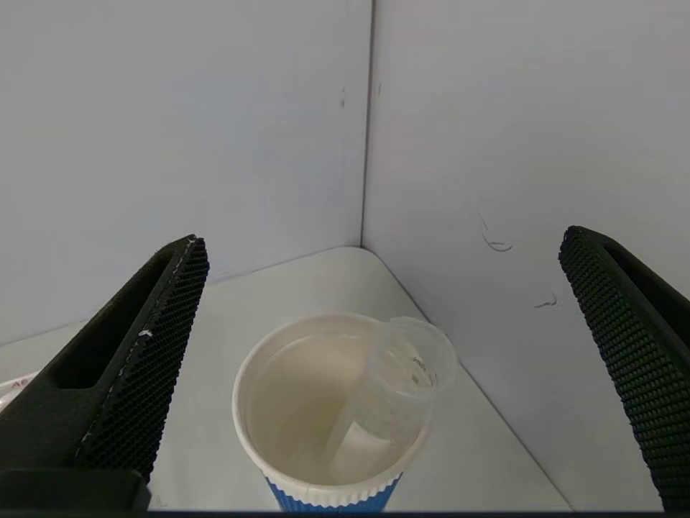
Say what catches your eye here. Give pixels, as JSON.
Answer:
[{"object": "empty clear tube", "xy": [398, 382]}]

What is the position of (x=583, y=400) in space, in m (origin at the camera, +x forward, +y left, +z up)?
(0.206, -0.106, -0.063)

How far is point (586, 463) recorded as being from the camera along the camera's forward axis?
215 mm

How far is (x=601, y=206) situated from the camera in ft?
0.559

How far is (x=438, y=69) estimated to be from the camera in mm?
236

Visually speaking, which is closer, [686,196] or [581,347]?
[686,196]

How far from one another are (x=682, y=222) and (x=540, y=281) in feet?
0.236

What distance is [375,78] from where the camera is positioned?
29.6 cm

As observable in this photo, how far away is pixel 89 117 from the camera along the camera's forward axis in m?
0.244

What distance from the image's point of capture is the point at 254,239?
341mm

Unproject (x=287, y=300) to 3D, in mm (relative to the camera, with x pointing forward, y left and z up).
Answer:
(340, 42, -30)

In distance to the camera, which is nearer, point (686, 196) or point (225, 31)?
point (686, 196)

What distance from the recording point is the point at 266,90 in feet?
0.906

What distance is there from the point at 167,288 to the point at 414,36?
0.669ft

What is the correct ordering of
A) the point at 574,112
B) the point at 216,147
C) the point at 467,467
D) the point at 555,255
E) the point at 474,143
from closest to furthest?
the point at 574,112
the point at 555,255
the point at 474,143
the point at 467,467
the point at 216,147

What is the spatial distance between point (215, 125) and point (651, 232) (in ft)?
0.744

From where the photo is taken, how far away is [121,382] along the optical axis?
7.8cm

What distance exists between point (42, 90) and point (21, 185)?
0.180 ft
